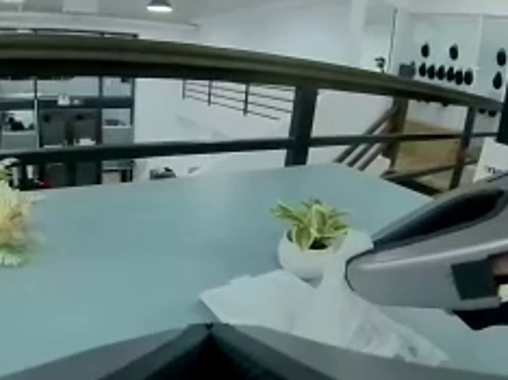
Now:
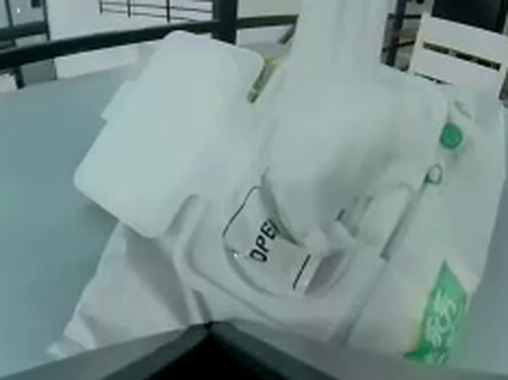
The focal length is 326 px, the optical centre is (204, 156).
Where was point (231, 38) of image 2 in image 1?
[304, 156]
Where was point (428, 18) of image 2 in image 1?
[490, 139]
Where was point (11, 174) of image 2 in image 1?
[134, 259]
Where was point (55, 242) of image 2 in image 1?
[170, 314]
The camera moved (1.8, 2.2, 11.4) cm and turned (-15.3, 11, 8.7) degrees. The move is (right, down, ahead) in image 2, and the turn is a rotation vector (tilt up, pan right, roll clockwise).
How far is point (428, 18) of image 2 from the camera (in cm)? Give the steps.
Same point in image 1: (490, 139)
Lens distortion: too large to triangulate
Depth by eye: about 106.2 cm
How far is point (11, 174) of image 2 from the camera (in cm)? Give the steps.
Same point in image 1: (134, 259)
Lens distortion: too large to triangulate
Depth by eye: about 23.9 cm
